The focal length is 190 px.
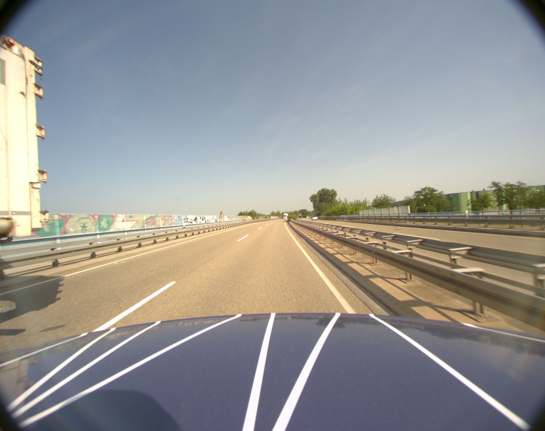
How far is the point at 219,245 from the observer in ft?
38.4

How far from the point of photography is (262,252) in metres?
8.89

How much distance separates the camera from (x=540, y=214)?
10.6 m

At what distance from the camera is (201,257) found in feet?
27.1

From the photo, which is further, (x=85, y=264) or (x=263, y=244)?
(x=263, y=244)

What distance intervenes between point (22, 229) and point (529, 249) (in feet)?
46.6

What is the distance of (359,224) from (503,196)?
95723 millimetres

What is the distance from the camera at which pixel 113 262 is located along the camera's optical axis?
791cm

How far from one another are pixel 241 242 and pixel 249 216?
158 ft

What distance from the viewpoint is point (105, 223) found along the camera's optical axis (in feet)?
38.3

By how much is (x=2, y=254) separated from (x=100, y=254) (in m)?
6.74

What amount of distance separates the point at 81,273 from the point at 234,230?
1729 centimetres

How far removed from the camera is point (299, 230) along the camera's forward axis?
1915 centimetres

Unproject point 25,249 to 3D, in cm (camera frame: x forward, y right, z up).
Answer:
(269, -348, -44)

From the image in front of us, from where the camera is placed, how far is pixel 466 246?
8.59m

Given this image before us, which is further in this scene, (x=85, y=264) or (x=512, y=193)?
(x=512, y=193)

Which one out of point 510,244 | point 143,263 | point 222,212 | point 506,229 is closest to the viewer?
point 143,263

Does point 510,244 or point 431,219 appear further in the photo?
point 431,219

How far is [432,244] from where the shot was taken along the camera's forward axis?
9.55 m

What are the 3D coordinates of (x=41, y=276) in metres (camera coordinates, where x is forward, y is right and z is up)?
(6.05, -7.33, -1.86)

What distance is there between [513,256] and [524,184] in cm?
11390

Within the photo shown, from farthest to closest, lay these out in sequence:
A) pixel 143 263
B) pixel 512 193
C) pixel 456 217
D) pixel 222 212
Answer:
pixel 512 193 > pixel 222 212 > pixel 456 217 > pixel 143 263

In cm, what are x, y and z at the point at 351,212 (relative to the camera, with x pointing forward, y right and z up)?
(4646, 1893, 123)
